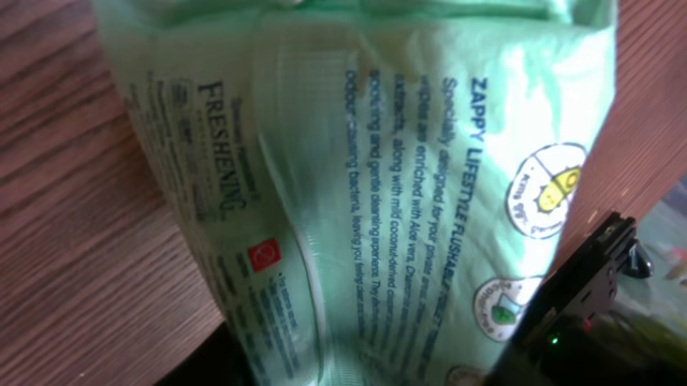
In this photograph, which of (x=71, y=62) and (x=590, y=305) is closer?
(x=71, y=62)

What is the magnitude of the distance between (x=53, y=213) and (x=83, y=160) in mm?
24

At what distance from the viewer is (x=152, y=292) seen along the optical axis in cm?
16.1

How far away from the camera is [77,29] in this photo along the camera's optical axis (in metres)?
0.119

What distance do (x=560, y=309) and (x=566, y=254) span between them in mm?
55

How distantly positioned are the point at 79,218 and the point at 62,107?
0.043 metres

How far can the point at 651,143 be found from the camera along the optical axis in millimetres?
346

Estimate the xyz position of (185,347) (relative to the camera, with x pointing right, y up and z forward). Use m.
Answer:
(-0.082, -0.079, 0.178)

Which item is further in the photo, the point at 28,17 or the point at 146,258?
the point at 146,258

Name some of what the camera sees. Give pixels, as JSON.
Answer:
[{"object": "packet", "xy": [375, 161]}]

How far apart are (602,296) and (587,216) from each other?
0.088 metres

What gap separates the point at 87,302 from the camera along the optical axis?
0.149 metres

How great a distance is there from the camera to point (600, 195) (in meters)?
0.333

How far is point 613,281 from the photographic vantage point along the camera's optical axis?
0.348 meters

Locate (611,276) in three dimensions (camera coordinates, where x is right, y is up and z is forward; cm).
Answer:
(26.2, -8.1, 34.0)

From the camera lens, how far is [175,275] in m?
0.163

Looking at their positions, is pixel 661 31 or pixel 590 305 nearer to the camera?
pixel 661 31

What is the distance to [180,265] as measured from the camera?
0.163m
